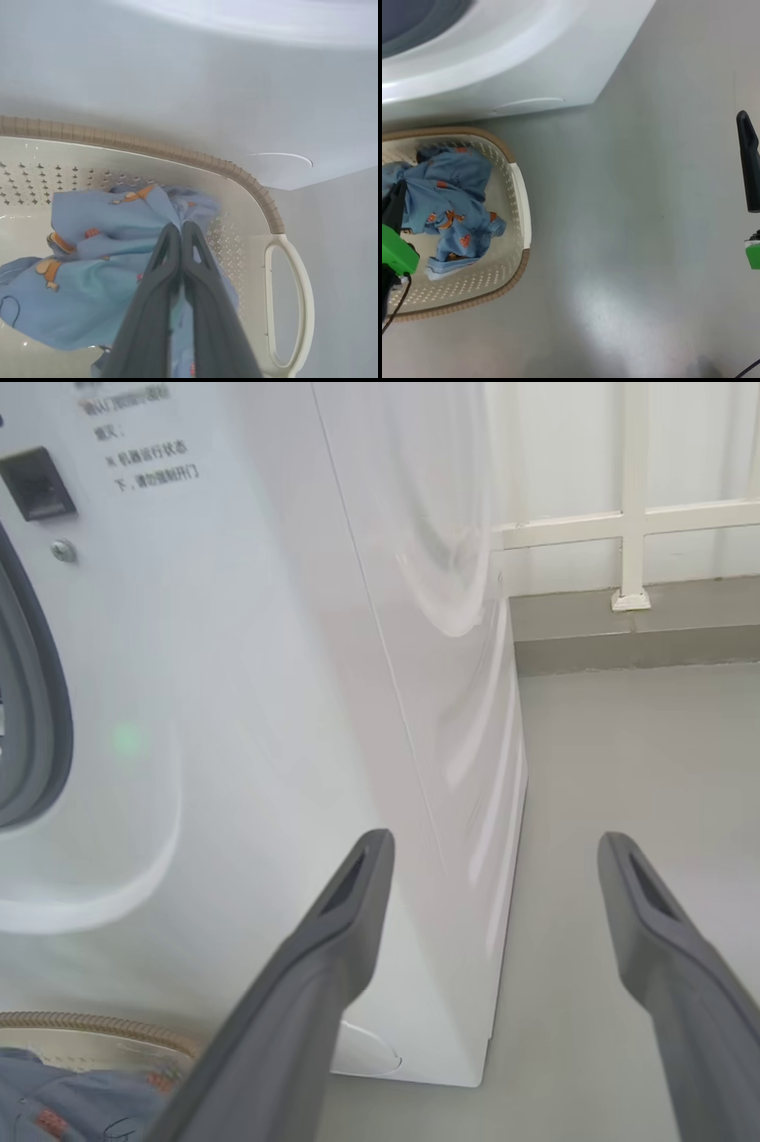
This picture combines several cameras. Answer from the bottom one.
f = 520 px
**Quick check: how far is the white railing @ [631, 521] from point [440, 649]?**
78.6 centimeters

**What depth would a depth sensor at the camera report for point [38, 476]?**
20.5 centimeters

**The white railing @ [631, 521] — depth?**
89.3 centimeters

